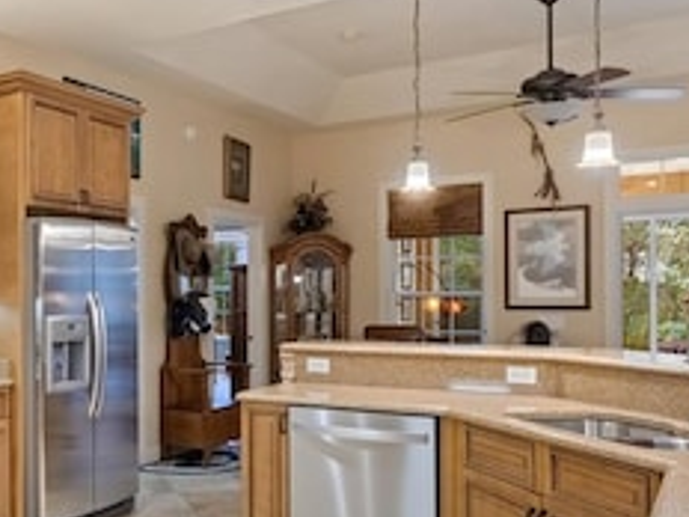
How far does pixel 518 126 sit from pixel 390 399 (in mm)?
4576

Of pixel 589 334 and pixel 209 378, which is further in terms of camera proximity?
pixel 589 334

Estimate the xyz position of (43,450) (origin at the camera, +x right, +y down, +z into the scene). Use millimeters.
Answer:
(-1602, 1032, 4076)

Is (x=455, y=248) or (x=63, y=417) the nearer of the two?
(x=63, y=417)

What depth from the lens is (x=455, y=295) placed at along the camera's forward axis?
782cm

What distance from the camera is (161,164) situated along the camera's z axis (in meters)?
6.18

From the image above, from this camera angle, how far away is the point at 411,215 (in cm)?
799

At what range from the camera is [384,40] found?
22.6 ft

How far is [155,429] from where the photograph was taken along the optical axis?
240 inches

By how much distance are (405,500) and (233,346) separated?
3970 mm

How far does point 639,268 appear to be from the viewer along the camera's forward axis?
7396 mm

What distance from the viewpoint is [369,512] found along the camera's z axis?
3.43 metres

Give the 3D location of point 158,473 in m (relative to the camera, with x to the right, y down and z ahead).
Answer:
(-1.37, 1.59, 5.81)

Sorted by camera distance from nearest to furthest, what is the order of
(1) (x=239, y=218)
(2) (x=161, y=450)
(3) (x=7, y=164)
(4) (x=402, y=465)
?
(4) (x=402, y=465)
(3) (x=7, y=164)
(2) (x=161, y=450)
(1) (x=239, y=218)

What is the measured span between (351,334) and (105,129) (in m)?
3.89

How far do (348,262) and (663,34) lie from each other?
296 centimetres

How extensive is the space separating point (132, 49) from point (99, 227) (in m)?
1.43

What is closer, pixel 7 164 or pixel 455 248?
pixel 7 164

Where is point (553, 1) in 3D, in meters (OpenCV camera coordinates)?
(1.28, -1.70, 6.20)

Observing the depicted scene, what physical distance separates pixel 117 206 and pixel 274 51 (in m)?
2.48

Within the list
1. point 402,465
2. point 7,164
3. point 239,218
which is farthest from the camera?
point 239,218

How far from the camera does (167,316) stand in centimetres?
617

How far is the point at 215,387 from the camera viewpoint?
6388 mm
